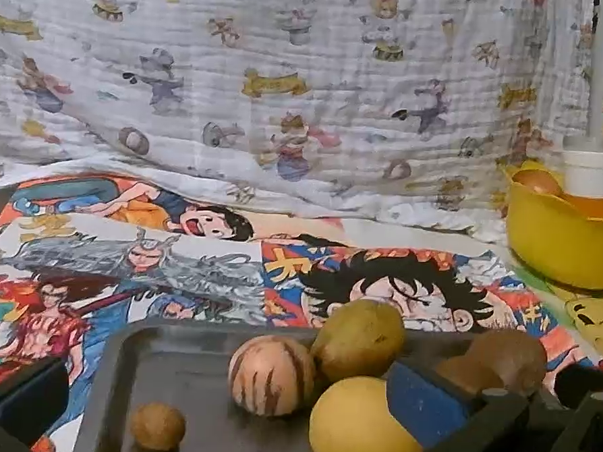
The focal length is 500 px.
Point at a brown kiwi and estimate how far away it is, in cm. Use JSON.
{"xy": [157, 426], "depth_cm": 24.2}
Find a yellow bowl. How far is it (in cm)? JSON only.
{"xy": [581, 251], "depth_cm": 43.5}
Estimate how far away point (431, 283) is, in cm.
45.8
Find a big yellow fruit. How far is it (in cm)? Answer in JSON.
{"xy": [356, 438], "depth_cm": 22.6}
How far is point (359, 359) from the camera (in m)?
0.296
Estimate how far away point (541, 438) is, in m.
0.083
